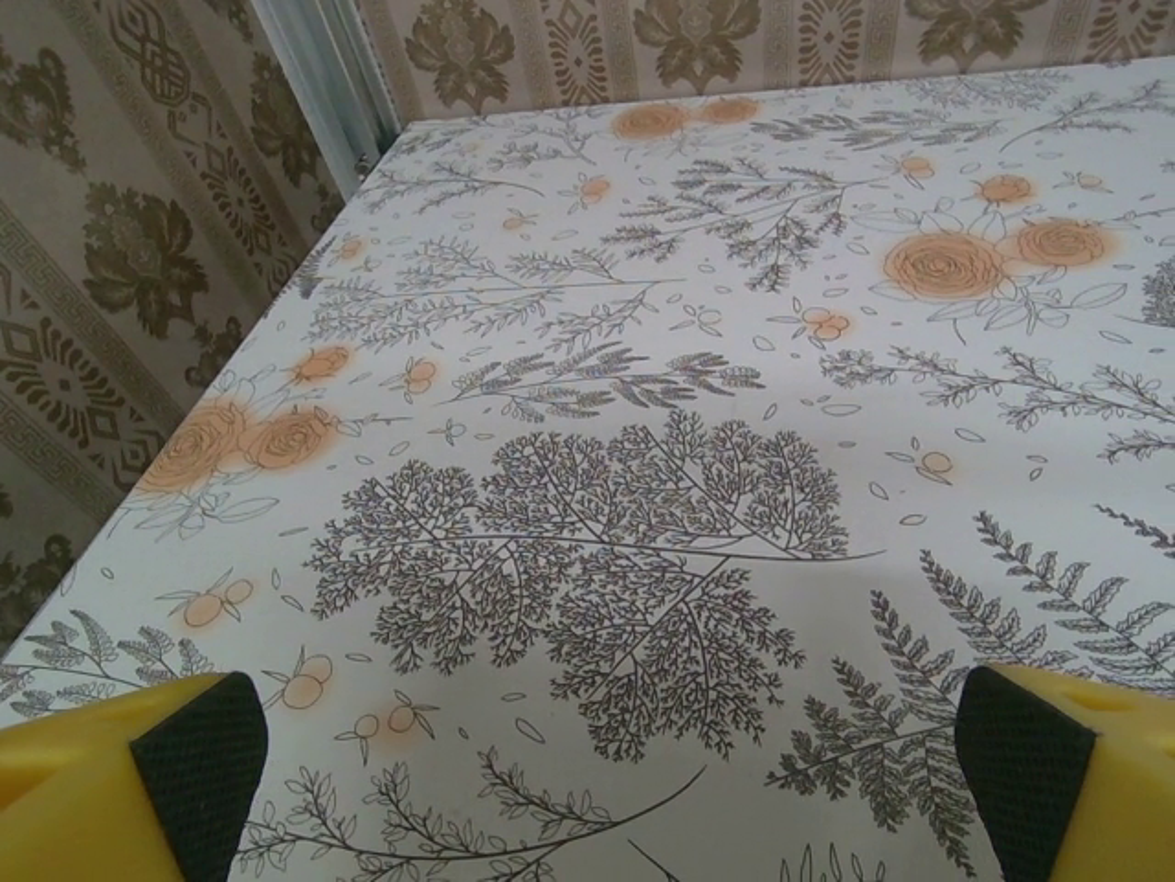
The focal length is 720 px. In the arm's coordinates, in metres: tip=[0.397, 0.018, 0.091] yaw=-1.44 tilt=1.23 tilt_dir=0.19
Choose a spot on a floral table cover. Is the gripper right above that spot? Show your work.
Floral table cover: pixel (610, 509)
Spot straight below the gripper: (663, 860)
Gap right in the picture ~ -0.009 m
Gap up in the picture ~ 0.092 m
Picture right, in the arm's axes = (cos(yaw), sin(yaw)) = (cos(-1.44), sin(-1.44)) = (0.130, -0.991)
Picture up, in the arm's axes = (-sin(yaw), cos(yaw)) = (0.991, 0.130)
Move = gap right * picture right + gap up * picture up = -0.009 * (0.130, -0.991) + 0.092 * (0.991, 0.130) = (0.090, 0.021) m
New position = tip + move = (0.397, 0.018) + (0.090, 0.021) = (0.487, 0.039) m
Length of the move = sqrt(0.090**2 + 0.021**2) = 0.092 m
Lined up (within 0.02 m)? 0.092 >= 0.02, so no
